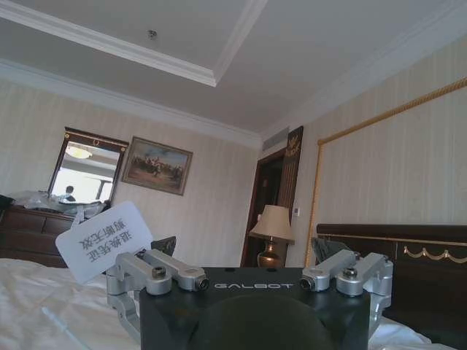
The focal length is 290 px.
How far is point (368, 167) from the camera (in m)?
2.057
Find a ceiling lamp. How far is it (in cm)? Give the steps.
Position in the image: (76, 152)
Endpoints: (66, 149), (90, 156)
Size in pixels = sqrt((90 - 66)^2 + (156 - 149)^2) = 25 px
Actual size ≈ 28.9 cm
Depth = focal length * actual size / size in pixels = 290 * 28.9 / 25 = 335.2 cm
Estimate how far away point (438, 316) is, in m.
1.329
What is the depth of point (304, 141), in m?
3.050
